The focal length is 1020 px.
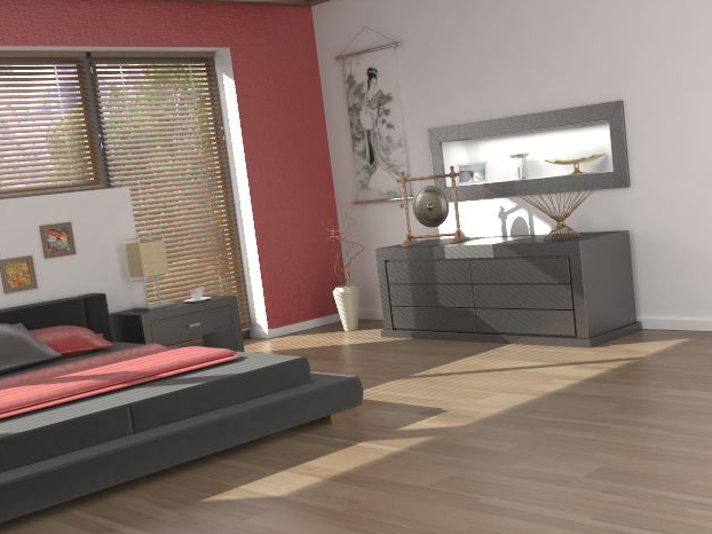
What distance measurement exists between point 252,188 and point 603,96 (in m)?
2.70

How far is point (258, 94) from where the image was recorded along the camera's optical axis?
752 cm

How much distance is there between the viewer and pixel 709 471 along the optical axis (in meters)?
3.29

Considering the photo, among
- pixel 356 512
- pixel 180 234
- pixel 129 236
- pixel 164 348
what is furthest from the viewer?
pixel 180 234

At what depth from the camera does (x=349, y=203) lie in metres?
7.87

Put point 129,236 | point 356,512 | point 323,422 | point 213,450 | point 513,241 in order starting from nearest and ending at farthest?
1. point 356,512
2. point 213,450
3. point 323,422
4. point 513,241
5. point 129,236

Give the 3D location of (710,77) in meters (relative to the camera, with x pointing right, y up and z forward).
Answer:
(1.95, 1.04, 5.49)

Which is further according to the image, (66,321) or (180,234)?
(180,234)

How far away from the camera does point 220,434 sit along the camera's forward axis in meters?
4.21

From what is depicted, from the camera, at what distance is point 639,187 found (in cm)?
593

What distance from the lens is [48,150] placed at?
21.9ft

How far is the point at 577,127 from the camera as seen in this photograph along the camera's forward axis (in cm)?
649

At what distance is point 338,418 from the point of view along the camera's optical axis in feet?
15.3

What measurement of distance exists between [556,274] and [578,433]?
1.94 meters

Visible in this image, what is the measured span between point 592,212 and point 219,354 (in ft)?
8.57

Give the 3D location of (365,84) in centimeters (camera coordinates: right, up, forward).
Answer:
(8, 133, 751)

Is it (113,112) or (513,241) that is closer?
(513,241)

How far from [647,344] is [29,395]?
3.22 meters

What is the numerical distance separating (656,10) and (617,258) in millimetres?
1416

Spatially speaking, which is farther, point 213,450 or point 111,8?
point 111,8

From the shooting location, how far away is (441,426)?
14.2ft

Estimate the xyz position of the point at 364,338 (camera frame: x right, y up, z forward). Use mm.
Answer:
(61, -493, 6978)

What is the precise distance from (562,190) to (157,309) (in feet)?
8.65
